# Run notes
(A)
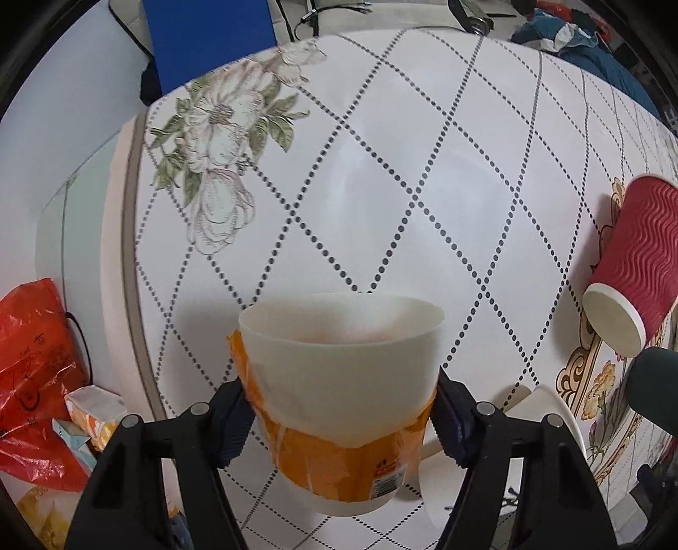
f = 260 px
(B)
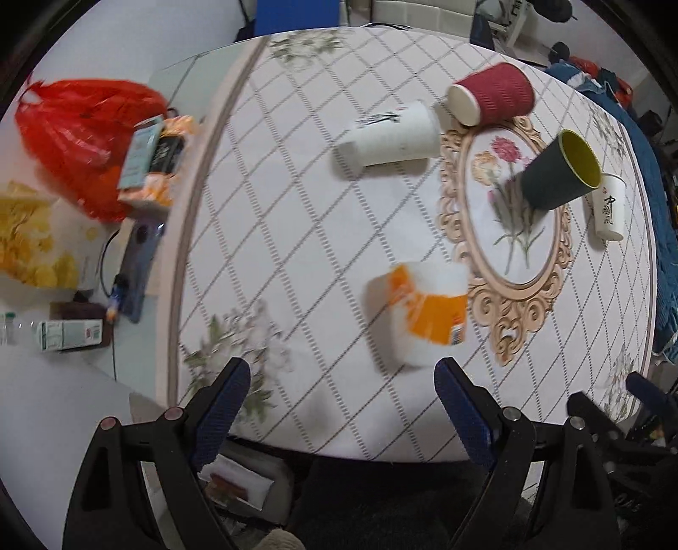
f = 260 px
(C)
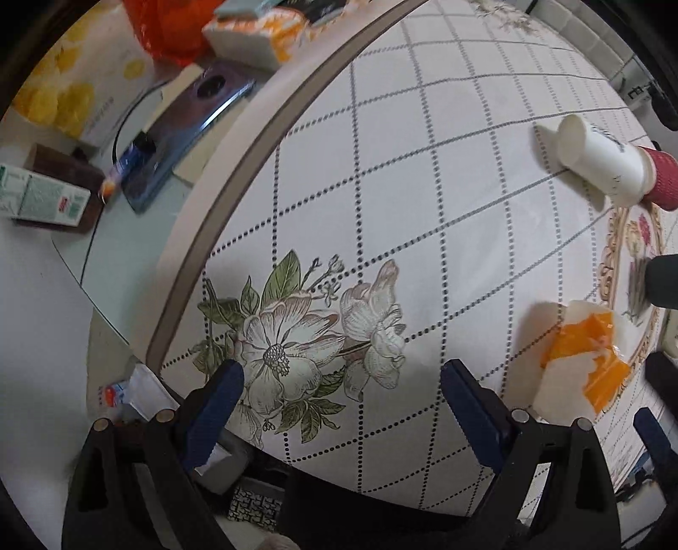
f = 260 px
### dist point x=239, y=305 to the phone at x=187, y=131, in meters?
0.165

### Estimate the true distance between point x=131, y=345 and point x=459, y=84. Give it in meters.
0.389

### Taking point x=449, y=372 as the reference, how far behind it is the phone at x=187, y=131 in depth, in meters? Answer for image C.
0.069

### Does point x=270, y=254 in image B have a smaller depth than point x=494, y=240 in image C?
no

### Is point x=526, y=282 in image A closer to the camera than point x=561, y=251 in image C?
yes

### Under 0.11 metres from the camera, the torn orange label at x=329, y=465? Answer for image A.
yes

